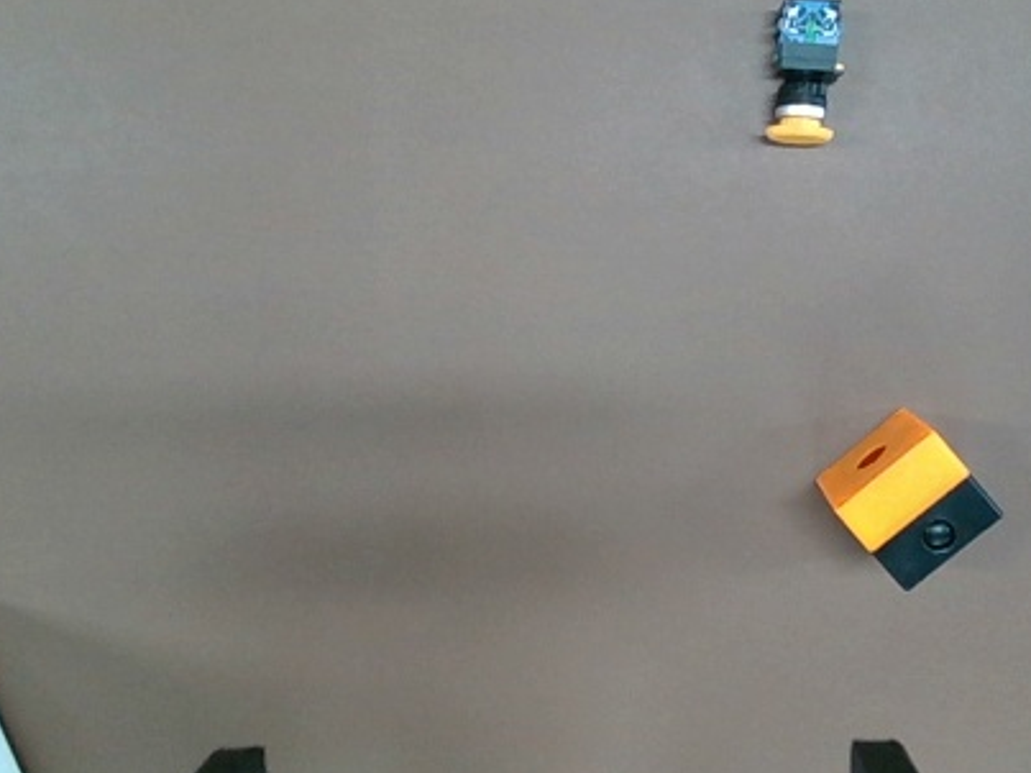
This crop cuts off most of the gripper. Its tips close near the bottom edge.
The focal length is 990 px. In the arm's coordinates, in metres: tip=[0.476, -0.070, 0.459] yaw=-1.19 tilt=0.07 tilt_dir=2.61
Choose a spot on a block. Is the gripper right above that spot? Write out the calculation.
Block: pixel (906, 497)
Spot straight below the gripper: (643, 376)
Offset right in the picture: about 0.149 m
Offset up in the picture: about -0.059 m
Picture right, in the arm's axes = (cos(yaw), sin(yaw)) = (cos(-1.19), sin(-1.19)) = (0.372, -0.928)
Picture up, in the arm's axes = (-sin(yaw), cos(yaw)) = (0.928, 0.372)
Move = offset right * picture right + offset up * picture up = 0.149 * (0.372, -0.928) + (-0.059) * (0.928, 0.372) = (0.001, -0.160) m
Goal = tip + move = (0.476, -0.070) + (0.001, -0.160) = (0.477, -0.230) m
Distance to move = sqrt(0.001^2 + (-0.160)^2) = 0.160 m
Lined up (within 0.02 m)? 0.160 >= 0.02, so no
